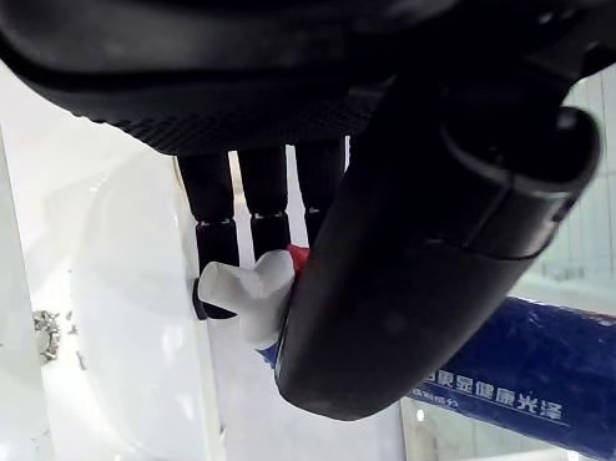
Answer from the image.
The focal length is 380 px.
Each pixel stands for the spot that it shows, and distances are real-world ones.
[request] Checking: how far is the spot at pixel (175, 126) from the spot at pixel (520, 317)? Reply in plain English.
[reply] A straight line from the spot at pixel (175, 126) to the spot at pixel (520, 317) would be 10.4 centimetres long.
[request] Checking: how far is the spot at pixel (319, 127) from the spot at pixel (114, 406)? Reply in plain English.
[reply] A straight line from the spot at pixel (319, 127) to the spot at pixel (114, 406) would be 50.1 centimetres long.
[request] Checking: how far is the spot at pixel (180, 317) from the spot at pixel (606, 375)? Reply in plain English.
[reply] A straight line from the spot at pixel (180, 317) to the spot at pixel (606, 375) would be 46.5 centimetres long.
[request] Next: the spot at pixel (334, 186) or the spot at pixel (114, 406), which is closer to the camera? Reply in plain English.
[reply] Of the spot at pixel (334, 186) and the spot at pixel (114, 406), the one in front from the camera's view is the spot at pixel (334, 186).
